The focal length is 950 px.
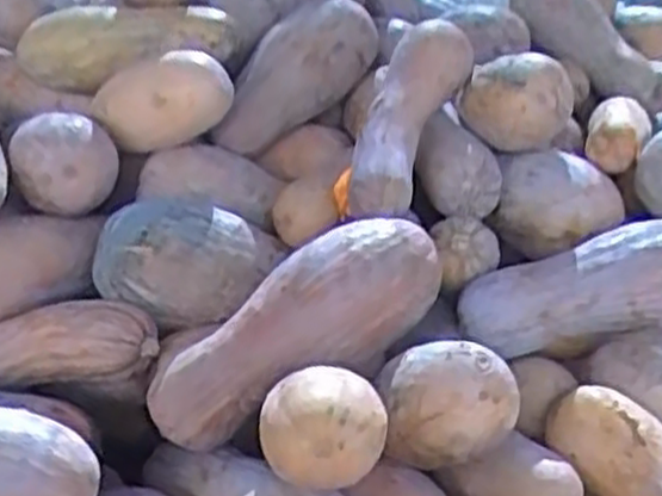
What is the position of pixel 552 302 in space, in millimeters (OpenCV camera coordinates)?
(337, 82, 1433)

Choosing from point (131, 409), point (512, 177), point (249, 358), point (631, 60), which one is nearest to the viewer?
point (249, 358)

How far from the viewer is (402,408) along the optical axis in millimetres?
1191

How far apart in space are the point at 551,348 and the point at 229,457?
0.565 meters

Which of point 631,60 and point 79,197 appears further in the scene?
point 631,60

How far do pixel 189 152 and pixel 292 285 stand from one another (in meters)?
0.310

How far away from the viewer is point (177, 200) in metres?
1.400

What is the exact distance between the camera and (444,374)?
3.874 ft

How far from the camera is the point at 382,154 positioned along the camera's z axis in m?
1.404

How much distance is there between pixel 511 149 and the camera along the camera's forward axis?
1.549 m

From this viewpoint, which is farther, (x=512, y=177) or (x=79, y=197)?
(x=512, y=177)

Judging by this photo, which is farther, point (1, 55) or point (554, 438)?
point (1, 55)

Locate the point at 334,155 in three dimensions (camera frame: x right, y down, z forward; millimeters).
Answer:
(6, -146, 1507)

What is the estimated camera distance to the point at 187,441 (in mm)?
1224

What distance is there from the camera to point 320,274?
125.0 cm

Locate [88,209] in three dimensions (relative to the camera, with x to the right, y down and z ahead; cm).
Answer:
(-35.4, -5.7, 141.4)

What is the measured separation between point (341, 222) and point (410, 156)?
153 mm

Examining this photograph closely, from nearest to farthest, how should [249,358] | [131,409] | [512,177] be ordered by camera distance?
[249,358] → [131,409] → [512,177]

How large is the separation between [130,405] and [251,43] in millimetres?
658

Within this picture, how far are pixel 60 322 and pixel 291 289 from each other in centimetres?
30.9

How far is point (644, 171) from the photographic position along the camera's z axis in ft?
5.240

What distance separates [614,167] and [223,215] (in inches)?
26.50

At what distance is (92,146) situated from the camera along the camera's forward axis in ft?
4.620
